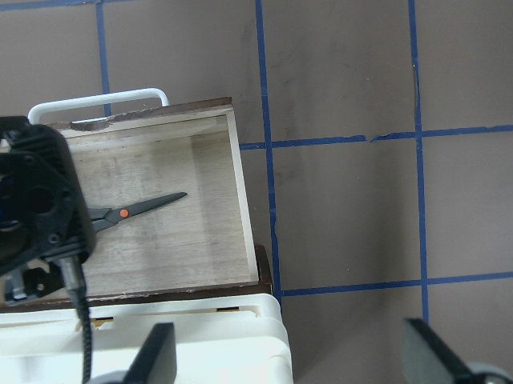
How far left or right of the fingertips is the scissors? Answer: 8.0 inches to the left
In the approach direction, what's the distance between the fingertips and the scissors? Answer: 11.7 inches
